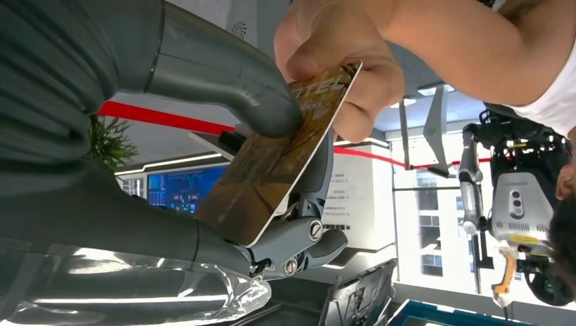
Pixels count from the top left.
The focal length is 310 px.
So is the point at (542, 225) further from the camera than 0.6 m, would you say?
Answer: Yes
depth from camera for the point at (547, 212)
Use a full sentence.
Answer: The estimated depth of the point at (547, 212) from the camera is 1.50 m.
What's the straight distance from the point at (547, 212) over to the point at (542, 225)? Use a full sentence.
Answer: The point at (542, 225) lies at a distance from the point at (547, 212) of about 0.07 m.
